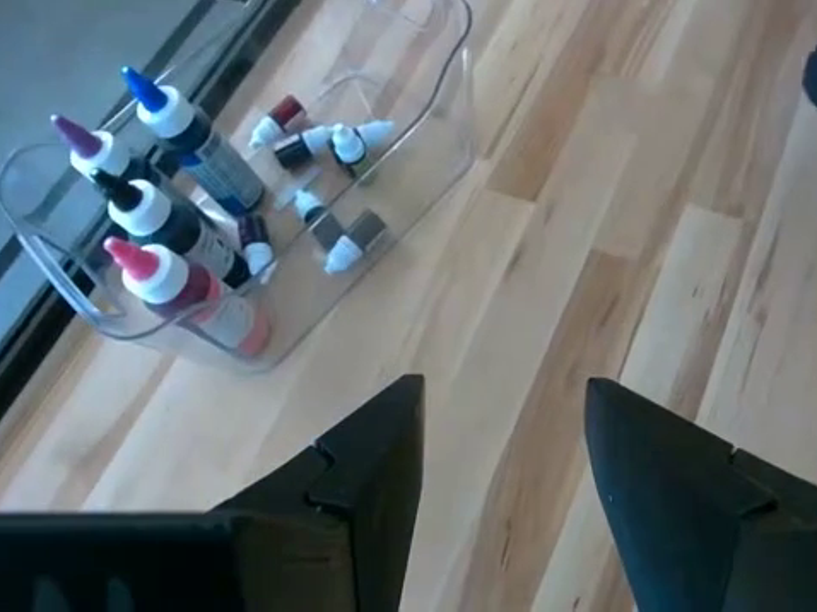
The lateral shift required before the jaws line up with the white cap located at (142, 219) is 182 millimetres to the left.
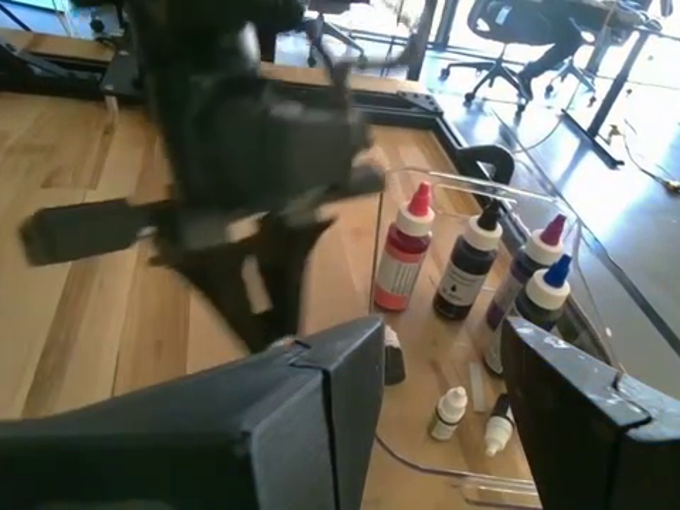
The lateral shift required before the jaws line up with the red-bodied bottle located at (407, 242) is 10 millimetres to the left.
